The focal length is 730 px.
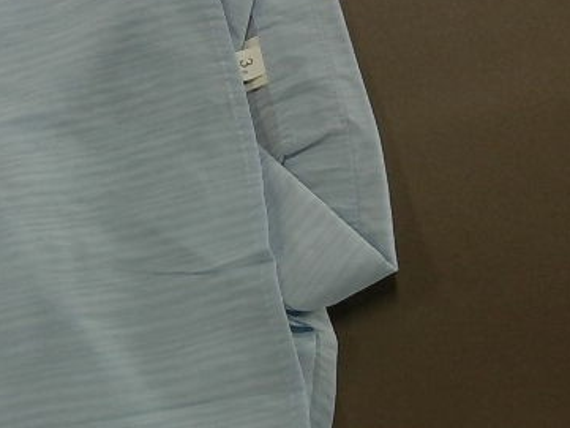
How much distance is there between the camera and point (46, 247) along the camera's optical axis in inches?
13.60

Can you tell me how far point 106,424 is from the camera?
322 millimetres

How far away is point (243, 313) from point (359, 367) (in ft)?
0.175

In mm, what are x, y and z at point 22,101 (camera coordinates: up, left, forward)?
(57, 134, 363)

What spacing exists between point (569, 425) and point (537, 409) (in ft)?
0.039

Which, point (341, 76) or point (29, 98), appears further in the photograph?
point (29, 98)

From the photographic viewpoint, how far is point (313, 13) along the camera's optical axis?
0.335 metres

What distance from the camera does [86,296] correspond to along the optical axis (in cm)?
33.7

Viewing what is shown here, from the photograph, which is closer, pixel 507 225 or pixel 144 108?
pixel 507 225

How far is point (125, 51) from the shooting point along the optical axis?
35.5cm

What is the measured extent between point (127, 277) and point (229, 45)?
119 mm

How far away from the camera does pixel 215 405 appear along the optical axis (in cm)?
31.5

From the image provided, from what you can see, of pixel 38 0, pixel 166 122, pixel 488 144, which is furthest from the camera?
pixel 38 0

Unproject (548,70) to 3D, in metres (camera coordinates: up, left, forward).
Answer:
(0.060, -0.109, 0.313)

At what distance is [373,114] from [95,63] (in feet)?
0.464

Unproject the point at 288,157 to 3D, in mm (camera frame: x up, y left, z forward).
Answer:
(26, -1, 328)

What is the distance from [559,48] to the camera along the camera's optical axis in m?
0.314

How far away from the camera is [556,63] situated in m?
0.313

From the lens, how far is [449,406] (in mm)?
298

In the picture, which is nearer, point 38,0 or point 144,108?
point 144,108

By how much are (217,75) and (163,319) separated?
116mm

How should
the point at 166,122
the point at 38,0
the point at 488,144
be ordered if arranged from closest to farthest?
the point at 488,144 → the point at 166,122 → the point at 38,0
